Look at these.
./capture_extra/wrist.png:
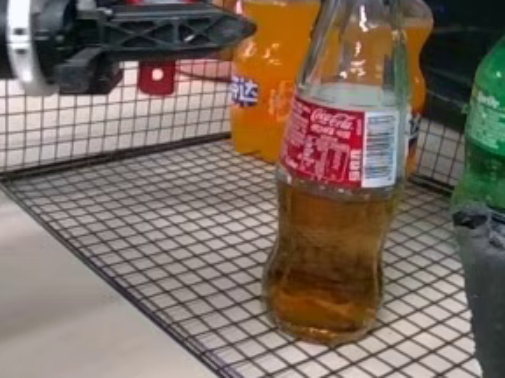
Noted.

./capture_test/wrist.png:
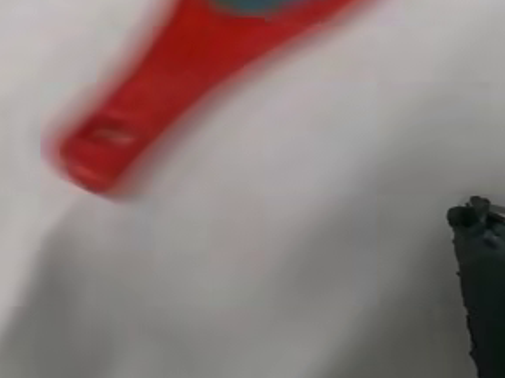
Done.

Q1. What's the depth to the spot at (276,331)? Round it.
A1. approximately 11 centimeters

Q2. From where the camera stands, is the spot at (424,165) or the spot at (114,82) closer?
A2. the spot at (424,165)

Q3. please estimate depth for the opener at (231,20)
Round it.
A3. approximately 14 centimeters

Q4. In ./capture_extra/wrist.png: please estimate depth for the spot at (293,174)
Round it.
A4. approximately 30 centimeters

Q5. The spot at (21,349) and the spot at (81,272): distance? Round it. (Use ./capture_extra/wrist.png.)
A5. approximately 7 centimeters

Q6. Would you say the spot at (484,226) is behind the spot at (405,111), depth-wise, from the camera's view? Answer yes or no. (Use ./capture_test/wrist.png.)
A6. no

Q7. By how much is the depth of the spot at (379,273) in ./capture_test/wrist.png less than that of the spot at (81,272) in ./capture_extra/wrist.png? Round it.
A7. 24 centimeters

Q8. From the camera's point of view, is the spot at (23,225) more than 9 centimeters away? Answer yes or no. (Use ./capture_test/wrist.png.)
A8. yes

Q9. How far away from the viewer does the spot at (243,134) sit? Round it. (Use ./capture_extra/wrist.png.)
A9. approximately 51 centimeters

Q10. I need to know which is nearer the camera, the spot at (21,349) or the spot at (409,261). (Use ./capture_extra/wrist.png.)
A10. the spot at (21,349)

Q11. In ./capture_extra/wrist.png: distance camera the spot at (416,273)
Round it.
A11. approximately 38 centimeters

